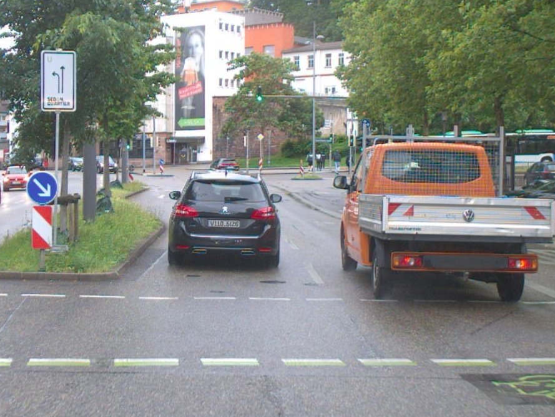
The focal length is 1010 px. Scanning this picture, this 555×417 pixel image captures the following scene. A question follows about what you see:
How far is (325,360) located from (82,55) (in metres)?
8.27

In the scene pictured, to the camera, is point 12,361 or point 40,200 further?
point 40,200

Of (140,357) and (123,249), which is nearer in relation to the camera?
(140,357)

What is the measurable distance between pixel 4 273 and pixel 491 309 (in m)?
6.28

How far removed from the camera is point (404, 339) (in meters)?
9.75

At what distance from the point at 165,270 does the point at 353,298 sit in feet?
12.2

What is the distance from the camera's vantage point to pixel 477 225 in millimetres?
11351

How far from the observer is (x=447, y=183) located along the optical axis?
13.5 m

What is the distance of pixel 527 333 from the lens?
34.0 feet

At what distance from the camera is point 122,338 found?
9266 millimetres

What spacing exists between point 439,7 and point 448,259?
67.9 ft

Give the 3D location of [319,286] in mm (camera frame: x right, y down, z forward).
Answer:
(561, 1008, 13710)

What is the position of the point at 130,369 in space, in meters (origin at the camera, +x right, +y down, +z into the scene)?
(-1.14, 1.19, 7.80)

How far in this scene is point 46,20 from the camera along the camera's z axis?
1663 cm

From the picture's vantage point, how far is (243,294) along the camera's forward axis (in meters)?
12.7

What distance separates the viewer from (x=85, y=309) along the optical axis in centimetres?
1092

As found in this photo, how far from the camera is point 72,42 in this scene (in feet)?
45.7

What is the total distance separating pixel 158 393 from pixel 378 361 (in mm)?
2213

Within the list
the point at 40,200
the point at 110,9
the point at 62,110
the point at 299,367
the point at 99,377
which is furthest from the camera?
the point at 110,9

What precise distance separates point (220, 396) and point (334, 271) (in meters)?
8.96

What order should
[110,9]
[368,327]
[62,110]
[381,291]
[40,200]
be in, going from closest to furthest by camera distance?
[368,327] < [381,291] < [40,200] < [62,110] < [110,9]

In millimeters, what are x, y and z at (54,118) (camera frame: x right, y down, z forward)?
(-3745, -1438, 16728)

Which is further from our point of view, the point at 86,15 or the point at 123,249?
the point at 123,249
